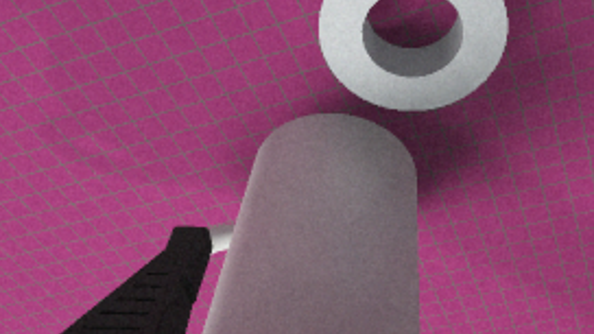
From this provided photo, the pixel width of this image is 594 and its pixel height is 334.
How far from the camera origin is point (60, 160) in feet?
0.89

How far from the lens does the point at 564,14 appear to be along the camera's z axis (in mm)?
191

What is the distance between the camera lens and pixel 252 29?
214 mm

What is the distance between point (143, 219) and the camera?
0.29 meters

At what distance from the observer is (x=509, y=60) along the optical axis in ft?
0.68

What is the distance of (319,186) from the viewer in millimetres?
203

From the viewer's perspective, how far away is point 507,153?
23.4 centimetres

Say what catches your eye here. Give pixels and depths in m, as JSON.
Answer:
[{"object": "mug", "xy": [317, 269], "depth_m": 0.177}]

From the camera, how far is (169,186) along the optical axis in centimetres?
27.2
